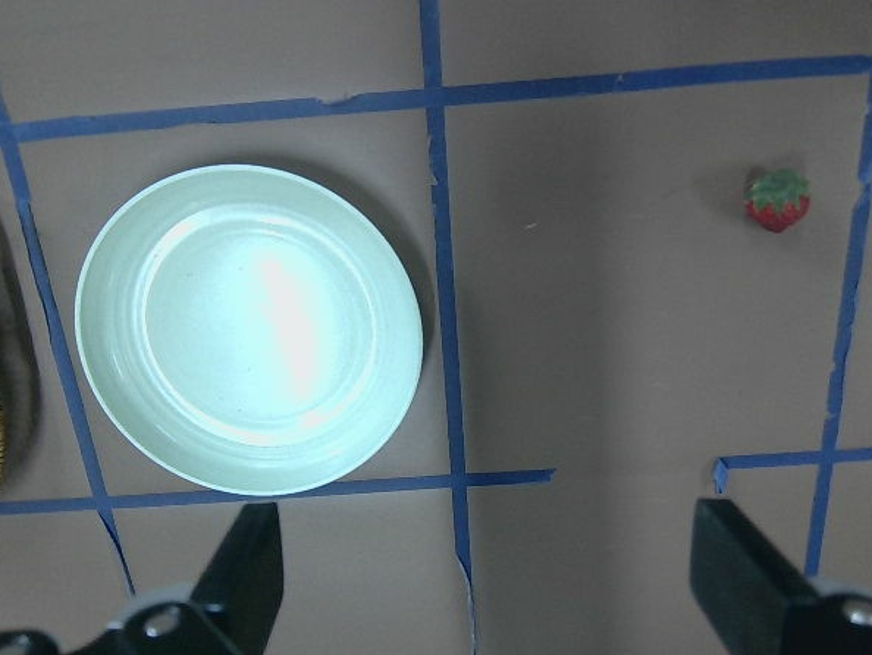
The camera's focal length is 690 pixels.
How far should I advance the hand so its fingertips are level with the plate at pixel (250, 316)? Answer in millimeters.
250 mm

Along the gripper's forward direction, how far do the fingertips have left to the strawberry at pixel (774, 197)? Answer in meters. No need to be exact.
0.22 m

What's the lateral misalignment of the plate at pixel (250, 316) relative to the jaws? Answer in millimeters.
127 mm to the left

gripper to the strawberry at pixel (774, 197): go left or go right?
right

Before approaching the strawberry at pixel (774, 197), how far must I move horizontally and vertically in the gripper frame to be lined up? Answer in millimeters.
161 mm to the right, 75 mm up

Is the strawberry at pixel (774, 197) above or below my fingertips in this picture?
above

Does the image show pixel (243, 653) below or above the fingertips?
below

